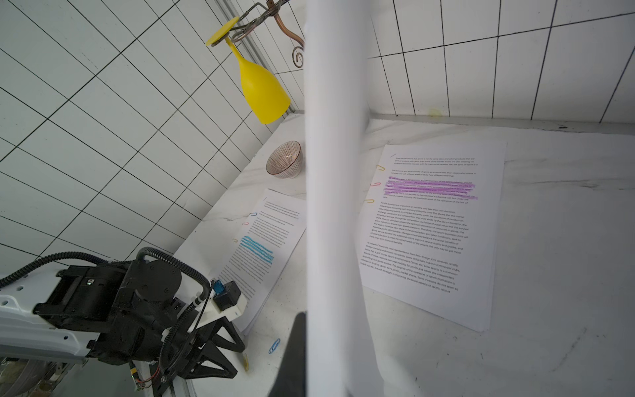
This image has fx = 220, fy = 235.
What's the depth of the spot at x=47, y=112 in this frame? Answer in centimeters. approx. 52.5 centimeters
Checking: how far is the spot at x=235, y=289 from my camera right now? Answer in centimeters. approx. 35.9 centimeters
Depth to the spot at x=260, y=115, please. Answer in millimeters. approx. 489 millimeters
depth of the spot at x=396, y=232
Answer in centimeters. approx. 40.0 centimeters
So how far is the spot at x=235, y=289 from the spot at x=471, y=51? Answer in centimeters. approx. 54.2 centimeters
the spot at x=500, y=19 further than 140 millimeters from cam yes
